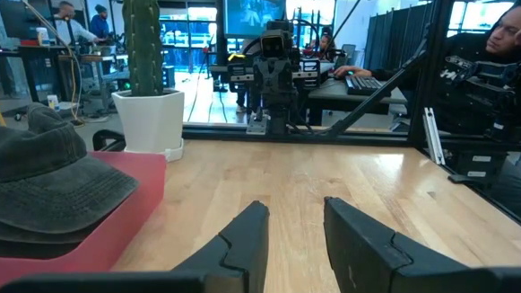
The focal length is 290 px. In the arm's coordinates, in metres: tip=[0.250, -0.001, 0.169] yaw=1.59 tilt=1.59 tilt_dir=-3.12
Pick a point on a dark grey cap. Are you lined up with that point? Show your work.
Dark grey cap: pixel (50, 189)
Where the gripper would land, going straight down: below the image
Gap right in the image ≈ -0.234 m
Gap up in the image ≈ 0.172 m
Image right, in the arm's axes = (cos(yaw), sin(yaw)) = (cos(1.59), sin(1.59)) = (-0.019, 1.000)
Image up, in the arm's axes = (-sin(yaw), cos(yaw)) = (-1.000, -0.019)
Move = gap right · image right + gap up · image up = -0.234 · (-0.019, 1.000) + 0.172 · (-1.000, -0.019) = (-0.168, -0.237) m
New position = tip + move = (0.250, -0.001) + (-0.168, -0.237) = (0.082, -0.238) m
Distance to move = √((-0.168)² + (-0.237)²) = 0.291 m
Lined up (within 0.02 m)? 0.291 ≥ 0.02, so no
